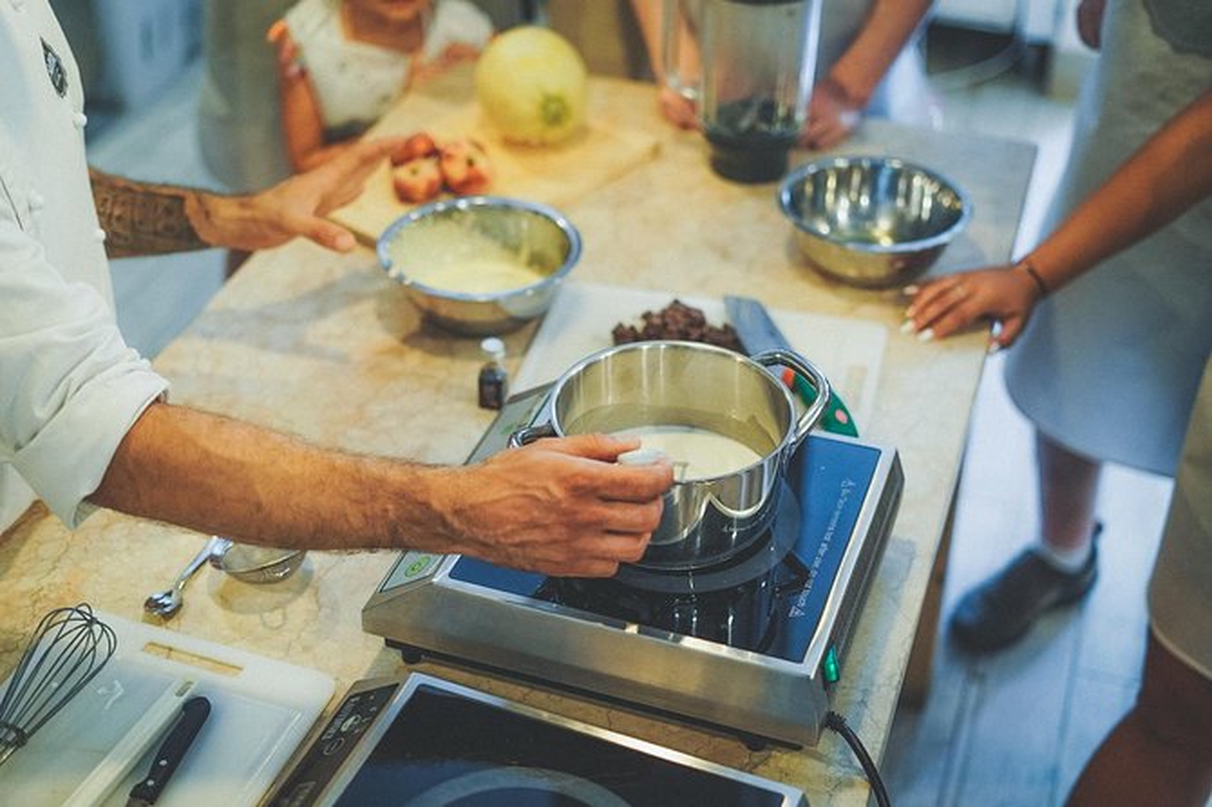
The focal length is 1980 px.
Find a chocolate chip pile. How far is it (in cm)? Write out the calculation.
Position in the image: (677, 328)
Endpoints: (617, 324), (735, 332)
Span in the image = √((735 − 617)² + (332 − 324)²) = 118 px
Real span ≈ 11.6 cm
Depth = focal length × real span / span in the image = 1980 × 11.6 / 118 = 194.6 cm
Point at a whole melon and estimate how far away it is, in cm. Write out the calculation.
Position in the image: (532, 85)
Endpoints: (509, 29), (558, 142)
Span in the image = √((558 − 509)² + (142 − 29)²) = 123 px
Real span ≈ 14.7 cm
Depth = focal length × real span / span in the image = 1980 × 14.7 / 123 = 236.6 cm
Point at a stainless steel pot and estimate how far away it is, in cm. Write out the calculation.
Position in the image: (695, 408)
Endpoints: (572, 368), (778, 480)
Span in the image = √((778 − 572)² + (480 − 368)²) = 234 px
Real span ≈ 20.6 cm
Depth = focal length × real span / span in the image = 1980 × 20.6 / 234 = 174.3 cm
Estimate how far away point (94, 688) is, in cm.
165.9
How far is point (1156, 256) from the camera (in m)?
2.236
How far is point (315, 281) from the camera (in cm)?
217.7
